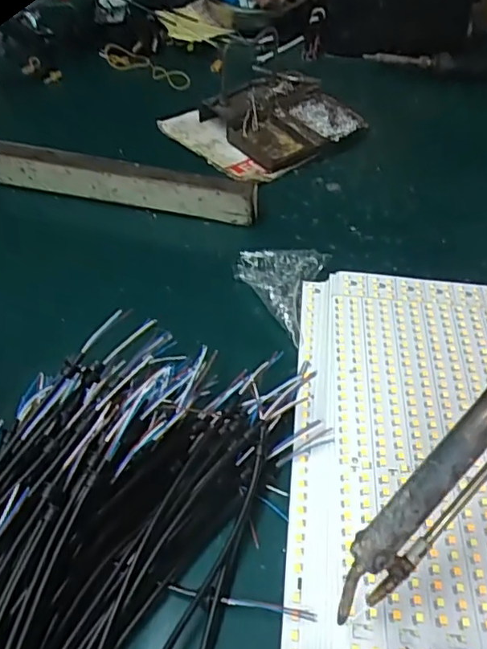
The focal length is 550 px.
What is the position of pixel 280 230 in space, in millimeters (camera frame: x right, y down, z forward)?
(28, -69, 412)

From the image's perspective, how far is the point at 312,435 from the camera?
280 millimetres

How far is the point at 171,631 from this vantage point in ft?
0.75

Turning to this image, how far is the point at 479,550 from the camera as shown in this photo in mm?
239

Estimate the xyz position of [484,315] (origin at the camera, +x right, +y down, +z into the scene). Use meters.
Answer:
(0.145, -0.005, 0.335)

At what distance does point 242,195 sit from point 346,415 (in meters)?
0.18

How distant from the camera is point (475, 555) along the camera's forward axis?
23.7 cm

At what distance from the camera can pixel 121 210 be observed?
16.47 inches

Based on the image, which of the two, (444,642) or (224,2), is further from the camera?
(224,2)

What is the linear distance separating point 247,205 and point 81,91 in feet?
0.83

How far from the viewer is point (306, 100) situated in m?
0.51

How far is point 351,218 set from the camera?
0.42 meters

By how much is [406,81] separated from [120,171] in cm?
33.3

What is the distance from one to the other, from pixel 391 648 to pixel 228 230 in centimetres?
28.8

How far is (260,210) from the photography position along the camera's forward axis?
1.390 ft

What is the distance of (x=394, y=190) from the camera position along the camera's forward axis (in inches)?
17.77

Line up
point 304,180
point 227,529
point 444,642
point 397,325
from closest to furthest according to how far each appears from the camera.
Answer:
point 444,642, point 227,529, point 397,325, point 304,180

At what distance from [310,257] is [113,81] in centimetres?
31.6

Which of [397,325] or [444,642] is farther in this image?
[397,325]

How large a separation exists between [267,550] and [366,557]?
7.4cm

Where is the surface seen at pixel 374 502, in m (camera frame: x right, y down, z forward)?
(0.060, 0.082, 0.253)

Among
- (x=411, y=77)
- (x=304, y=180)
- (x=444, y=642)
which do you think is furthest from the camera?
(x=411, y=77)

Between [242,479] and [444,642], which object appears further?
[242,479]
